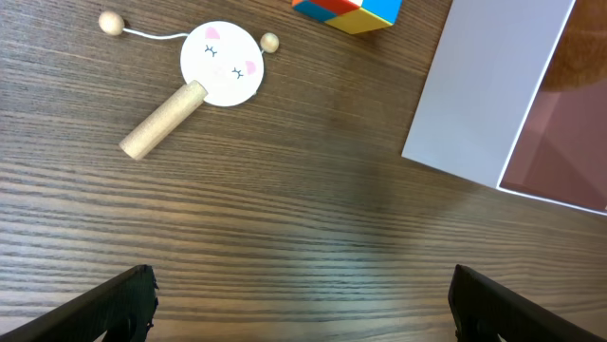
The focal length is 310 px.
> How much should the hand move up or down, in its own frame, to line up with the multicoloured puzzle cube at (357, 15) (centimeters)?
up 8 cm
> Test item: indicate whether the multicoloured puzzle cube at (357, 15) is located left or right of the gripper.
right
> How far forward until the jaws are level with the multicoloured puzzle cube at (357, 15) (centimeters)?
13 cm
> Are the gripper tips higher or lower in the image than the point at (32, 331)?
higher
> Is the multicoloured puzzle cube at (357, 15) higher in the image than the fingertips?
yes
